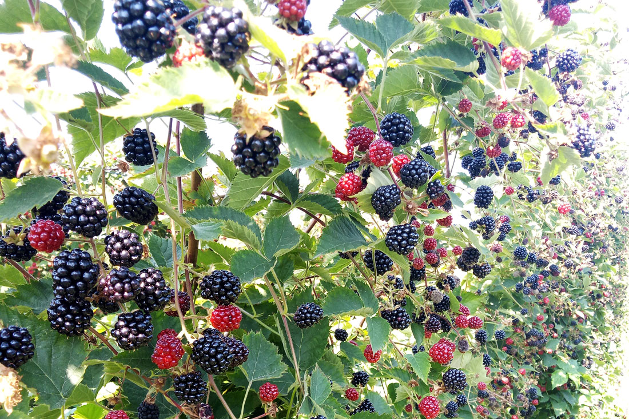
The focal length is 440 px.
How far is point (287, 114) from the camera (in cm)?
19.7
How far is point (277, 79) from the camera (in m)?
0.191
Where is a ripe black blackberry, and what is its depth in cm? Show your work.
Location: (335, 63)
Opposite edges: (310, 52), (362, 76)
Span in pixels = √((362 - 310)² + (76 - 52)²) = 57 px
Actual span ≈ 2.4 cm
Distance from the camera = focal length · actual span / span in pixels = 440 · 2.4 / 57 = 18.5 cm
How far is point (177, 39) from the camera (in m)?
0.203
